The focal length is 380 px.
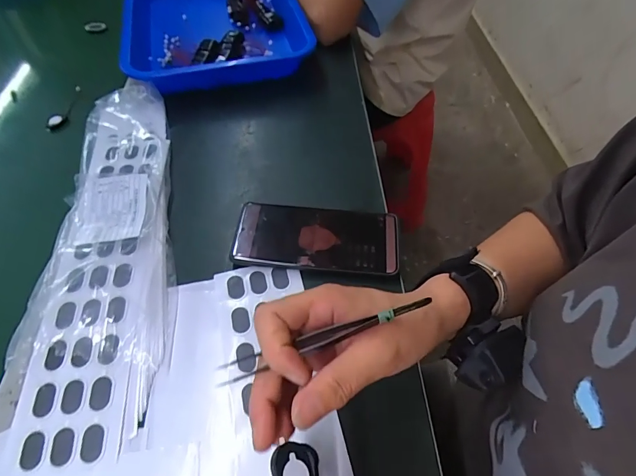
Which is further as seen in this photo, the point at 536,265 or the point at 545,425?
the point at 536,265

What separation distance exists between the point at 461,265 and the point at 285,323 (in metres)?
0.15

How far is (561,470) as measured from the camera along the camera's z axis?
21.6cm

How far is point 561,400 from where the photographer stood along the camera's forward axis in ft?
0.76

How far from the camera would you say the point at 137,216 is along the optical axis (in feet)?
1.22

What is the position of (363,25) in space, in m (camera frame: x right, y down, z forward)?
(0.082, -0.379, 0.682)

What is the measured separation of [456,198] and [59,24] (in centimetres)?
161.9

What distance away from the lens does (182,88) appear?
531 mm

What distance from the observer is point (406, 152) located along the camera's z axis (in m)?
1.36

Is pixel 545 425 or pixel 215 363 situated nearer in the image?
pixel 545 425

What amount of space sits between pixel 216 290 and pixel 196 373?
0.251ft

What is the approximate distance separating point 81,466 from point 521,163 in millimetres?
1545

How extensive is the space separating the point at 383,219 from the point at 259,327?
0.731 ft

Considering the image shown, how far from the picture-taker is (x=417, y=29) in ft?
2.48

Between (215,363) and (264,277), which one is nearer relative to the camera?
(215,363)

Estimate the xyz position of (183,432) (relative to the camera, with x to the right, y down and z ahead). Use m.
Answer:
(-0.101, 0.147, 0.289)

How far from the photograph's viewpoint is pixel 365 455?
332mm

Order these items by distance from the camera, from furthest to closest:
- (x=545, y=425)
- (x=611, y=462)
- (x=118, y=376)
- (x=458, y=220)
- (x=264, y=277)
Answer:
(x=458, y=220) → (x=264, y=277) → (x=118, y=376) → (x=545, y=425) → (x=611, y=462)

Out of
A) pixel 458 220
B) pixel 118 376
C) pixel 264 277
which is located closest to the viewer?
pixel 118 376

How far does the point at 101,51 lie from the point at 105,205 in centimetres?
151.7

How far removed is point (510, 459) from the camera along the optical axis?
0.26 metres

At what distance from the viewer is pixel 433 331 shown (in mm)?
245

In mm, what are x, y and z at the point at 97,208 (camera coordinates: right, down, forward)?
(-220, -29, 382)
